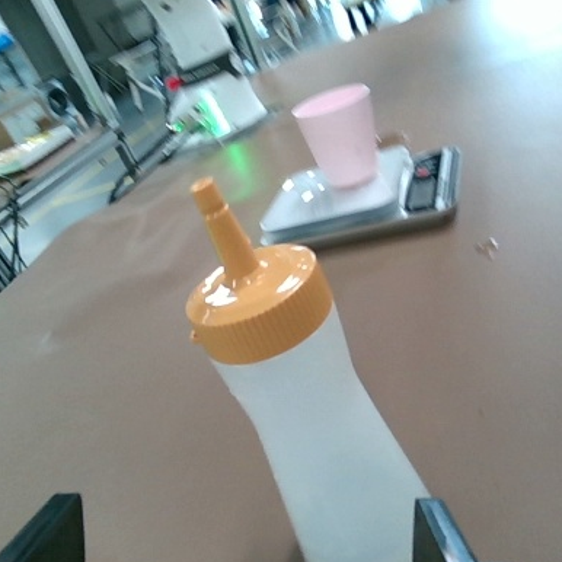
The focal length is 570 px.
(1) When painting this scene from back to front, would the translucent whitish squeeze bottle at (262, 315) be painted after the cup?
Solution: yes
(2) Sweeping sideways from the photo's centre, which direction gets you to the scale at (411, 195) before you hit the edge, left or right?
Solution: right
(3) A laser rangefinder at the camera fires one pulse that strikes both the cup and the translucent whitish squeeze bottle at (262, 315). Does the reflection off the cup come back earlier?
Solution: no
(4) If this photo were rotated 180 degrees, which would then sit nearer the top edge, the cup or the translucent whitish squeeze bottle at (262, 315)?
Solution: the translucent whitish squeeze bottle
(5) Turn the image upside down: which of the cup or the translucent whitish squeeze bottle at (262, 315) would now appear lower?
Solution: the cup
